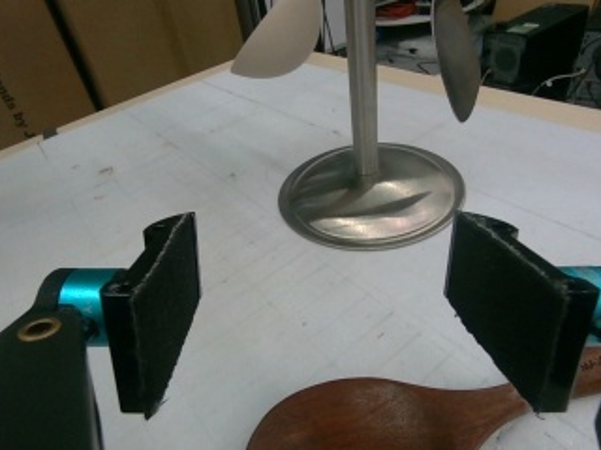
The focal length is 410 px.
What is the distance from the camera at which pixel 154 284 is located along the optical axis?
0.242ft

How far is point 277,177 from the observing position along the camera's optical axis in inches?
14.76

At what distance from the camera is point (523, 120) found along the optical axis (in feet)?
1.27

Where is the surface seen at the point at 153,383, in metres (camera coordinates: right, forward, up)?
(-0.026, 0.072, -0.028)

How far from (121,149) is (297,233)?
0.950 feet

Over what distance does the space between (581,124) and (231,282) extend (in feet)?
1.16

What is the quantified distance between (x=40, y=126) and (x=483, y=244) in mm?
2061

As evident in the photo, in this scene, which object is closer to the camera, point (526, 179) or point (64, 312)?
point (64, 312)

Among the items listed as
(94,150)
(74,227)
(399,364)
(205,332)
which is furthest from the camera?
(94,150)

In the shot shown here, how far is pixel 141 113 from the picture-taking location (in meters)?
0.56

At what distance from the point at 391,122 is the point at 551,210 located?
185 mm

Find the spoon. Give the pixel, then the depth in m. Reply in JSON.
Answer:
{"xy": [408, 417], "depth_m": 0.180}

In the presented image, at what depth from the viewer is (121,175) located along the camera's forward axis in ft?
1.40

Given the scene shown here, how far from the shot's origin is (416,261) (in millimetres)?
269

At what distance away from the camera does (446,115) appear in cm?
42.0

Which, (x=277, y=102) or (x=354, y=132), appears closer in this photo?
(x=354, y=132)

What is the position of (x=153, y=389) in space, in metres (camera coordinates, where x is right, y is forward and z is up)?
(-0.026, 0.072, -0.029)

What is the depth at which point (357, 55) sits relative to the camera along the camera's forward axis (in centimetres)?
26.6
